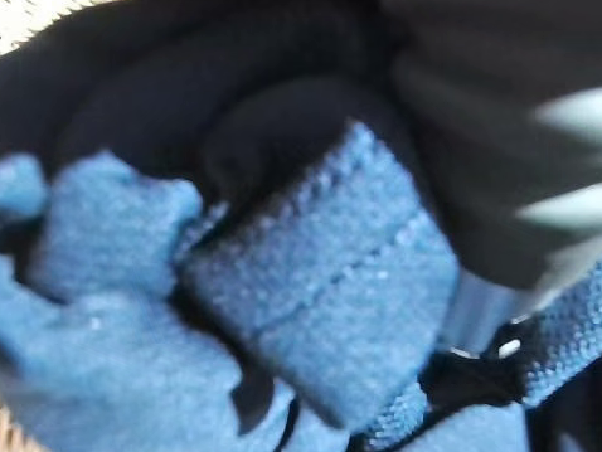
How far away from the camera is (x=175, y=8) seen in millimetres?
66

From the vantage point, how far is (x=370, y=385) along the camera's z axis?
0.179 ft

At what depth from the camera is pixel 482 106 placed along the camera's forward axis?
2.16 inches

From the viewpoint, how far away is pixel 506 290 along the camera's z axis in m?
0.06

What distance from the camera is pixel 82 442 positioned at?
2.17 inches

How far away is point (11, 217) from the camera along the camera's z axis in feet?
0.18

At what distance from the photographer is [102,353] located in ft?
0.17

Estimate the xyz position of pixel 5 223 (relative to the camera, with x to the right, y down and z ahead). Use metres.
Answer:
(-0.040, 0.000, 0.054)

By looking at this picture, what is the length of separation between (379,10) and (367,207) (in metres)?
0.03

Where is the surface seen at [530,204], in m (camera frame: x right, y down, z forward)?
(0.034, -0.003, 0.059)

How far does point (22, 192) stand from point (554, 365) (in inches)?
3.56

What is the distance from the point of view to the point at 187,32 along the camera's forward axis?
64 mm

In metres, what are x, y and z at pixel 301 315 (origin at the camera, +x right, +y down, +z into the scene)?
(0.000, 0.012, 0.053)

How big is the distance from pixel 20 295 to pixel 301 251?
3.8 centimetres

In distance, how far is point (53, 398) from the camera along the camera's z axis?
0.173 feet

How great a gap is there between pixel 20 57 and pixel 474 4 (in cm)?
6.4

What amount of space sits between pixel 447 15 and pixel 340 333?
4.3 cm

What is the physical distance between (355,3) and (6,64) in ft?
0.17
